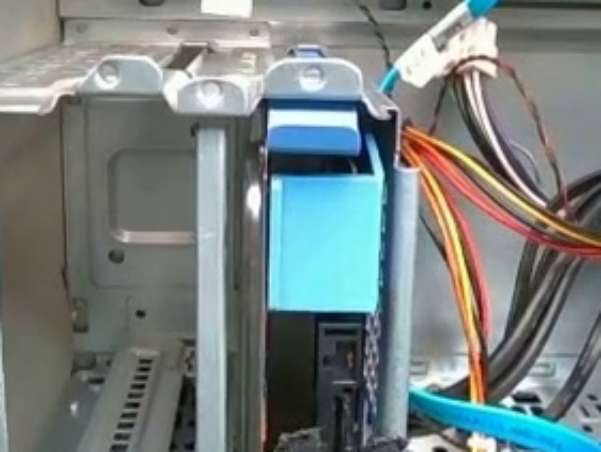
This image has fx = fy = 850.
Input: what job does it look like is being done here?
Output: it looks like someone is working inside an open computer case, maybe fitting or removing a part.
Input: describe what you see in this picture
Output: it's a close view of the inside of a metal case, with a bright blue plastic piece held in a metal bracket near the middle. red, orange, yellow and black wires run along the right side, along with a flat blue cable. the left side is mostly bare grey metal with some holes and slots.
Input: Depth reading at the spot at pixel 144,307? I need it in mm.
Output: 330
Input: Checking: how far is the spot at pixel 328,234 from my camera right now? I need it in mm.
Output: 162
Input: From the camera, how far is the spot at pixel 80,189? I need it in mm.
Output: 317
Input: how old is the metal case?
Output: can't tell its age from the photo
